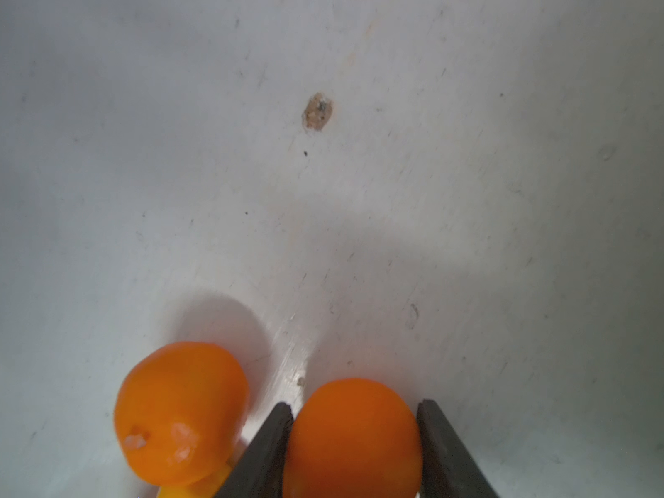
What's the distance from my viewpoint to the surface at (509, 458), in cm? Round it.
Maybe 9 centimeters.
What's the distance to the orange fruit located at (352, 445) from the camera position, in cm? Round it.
Roughly 7 centimeters.
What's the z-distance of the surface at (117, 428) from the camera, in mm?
About 84 millimeters.
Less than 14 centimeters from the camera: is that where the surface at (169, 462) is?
Yes.
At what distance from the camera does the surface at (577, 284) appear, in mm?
Somewhere near 87 millimeters.
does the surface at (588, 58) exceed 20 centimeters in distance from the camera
No.
